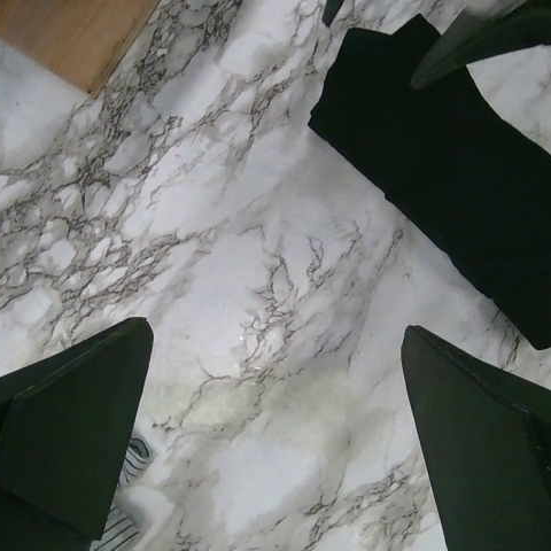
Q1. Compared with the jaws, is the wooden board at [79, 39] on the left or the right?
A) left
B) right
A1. A

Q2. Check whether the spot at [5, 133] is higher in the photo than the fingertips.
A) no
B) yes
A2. B

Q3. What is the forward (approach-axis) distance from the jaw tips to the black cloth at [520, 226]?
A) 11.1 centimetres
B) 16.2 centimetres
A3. A

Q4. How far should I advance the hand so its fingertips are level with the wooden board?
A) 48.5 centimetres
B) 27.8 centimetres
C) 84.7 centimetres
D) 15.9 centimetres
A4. B

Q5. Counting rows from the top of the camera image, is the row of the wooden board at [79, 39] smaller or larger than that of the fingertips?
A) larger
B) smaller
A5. B

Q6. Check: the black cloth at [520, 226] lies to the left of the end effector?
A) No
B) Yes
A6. A

